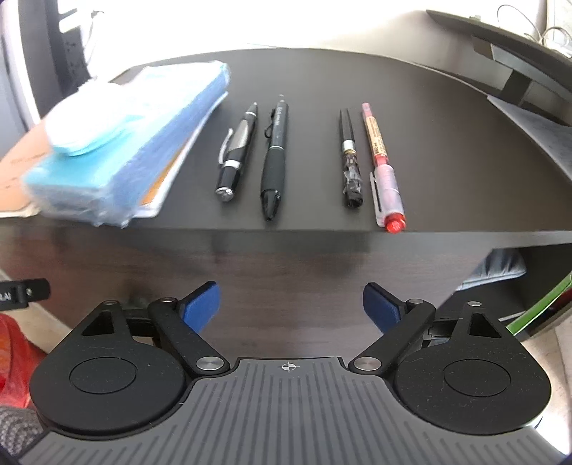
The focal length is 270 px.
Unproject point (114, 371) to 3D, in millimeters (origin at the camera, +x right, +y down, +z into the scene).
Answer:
(-45, 35, 51)

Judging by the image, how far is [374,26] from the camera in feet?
1.088

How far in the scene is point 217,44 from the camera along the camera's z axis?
0.370 metres

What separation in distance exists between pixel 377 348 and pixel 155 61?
0.556 meters

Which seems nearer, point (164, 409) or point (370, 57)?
point (164, 409)

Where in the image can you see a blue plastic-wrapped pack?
(136, 143)

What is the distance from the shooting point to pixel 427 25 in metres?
0.310

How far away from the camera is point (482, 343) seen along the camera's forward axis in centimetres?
6.0

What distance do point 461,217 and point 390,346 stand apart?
11.9cm

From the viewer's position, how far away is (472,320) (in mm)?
77

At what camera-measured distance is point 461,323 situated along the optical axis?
7.3 centimetres

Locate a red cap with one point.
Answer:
[384,168]

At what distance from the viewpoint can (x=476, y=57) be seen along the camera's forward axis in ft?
1.077

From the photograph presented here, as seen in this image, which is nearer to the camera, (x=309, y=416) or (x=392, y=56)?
(x=309, y=416)

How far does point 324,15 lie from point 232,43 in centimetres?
16.6

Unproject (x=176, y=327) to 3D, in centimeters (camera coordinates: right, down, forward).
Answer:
(-3.6, 2.9, 7.4)

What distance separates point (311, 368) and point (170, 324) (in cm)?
4.6

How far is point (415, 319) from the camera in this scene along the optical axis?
0.078 m
